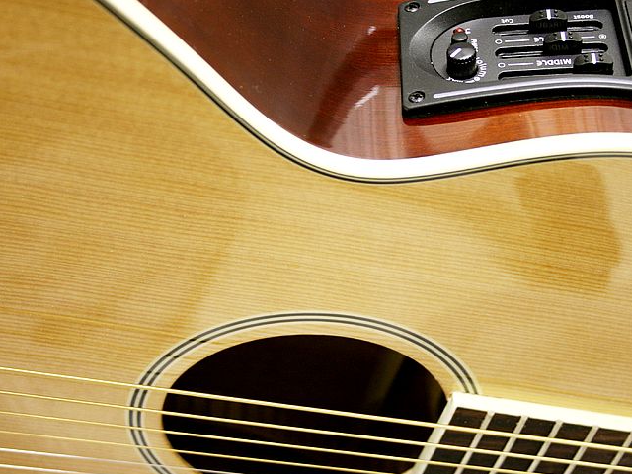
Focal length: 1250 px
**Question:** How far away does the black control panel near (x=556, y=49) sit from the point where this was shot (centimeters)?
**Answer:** 37.0 cm

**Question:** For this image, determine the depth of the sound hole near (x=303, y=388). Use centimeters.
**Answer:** 44.1 cm

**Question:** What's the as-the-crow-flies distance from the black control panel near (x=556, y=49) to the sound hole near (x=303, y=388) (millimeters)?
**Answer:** 149 mm

